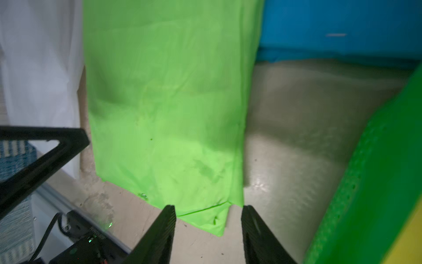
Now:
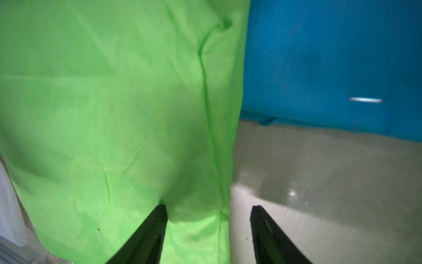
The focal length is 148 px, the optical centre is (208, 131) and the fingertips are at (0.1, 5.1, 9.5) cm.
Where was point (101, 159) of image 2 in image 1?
[166, 80]
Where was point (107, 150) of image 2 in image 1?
[171, 73]
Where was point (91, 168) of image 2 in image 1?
[157, 88]
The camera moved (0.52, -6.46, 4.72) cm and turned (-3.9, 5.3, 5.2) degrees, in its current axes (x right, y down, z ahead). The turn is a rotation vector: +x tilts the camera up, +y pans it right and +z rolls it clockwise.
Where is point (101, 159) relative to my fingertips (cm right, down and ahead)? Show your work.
Same point in image 1: (166, 80)
Lens distortion: small, but non-square pixels can throw off triangulation
Estimated depth ≈ 9.7 cm
Right of the camera = (x − centre x) × depth ÷ focal length = (101 − 208) × 9.7 ÷ 148 = -7.0 cm
Down from the camera = (y − centre y) × depth ÷ focal length = (159 − 131) × 9.7 ÷ 148 = 1.8 cm
Offset = (right, down, depth) − fingertips = (-7.0, 1.8, 9.7) − (0.1, 5.1, 9.5) = (-7.1, -3.3, 0.2) cm
Would closing now pinch that exact spot? no
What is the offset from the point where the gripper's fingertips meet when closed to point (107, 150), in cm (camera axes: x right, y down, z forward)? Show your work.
Same point in image 1: (171, 73)
Lens distortion: small, but non-square pixels can throw off triangulation
Estimated depth ≈ 9.3 cm
Right of the camera = (x − centre x) × depth ÷ focal length = (107 − 208) × 9.3 ÷ 148 = -6.3 cm
Down from the camera = (y − centre y) × depth ÷ focal length = (150 − 131) × 9.3 ÷ 148 = 1.2 cm
Offset = (right, down, depth) − fingertips = (-6.3, 1.2, 9.3) − (0.1, 5.1, 9.5) = (-6.4, -3.9, -0.2) cm
Would closing now pinch that exact spot? no
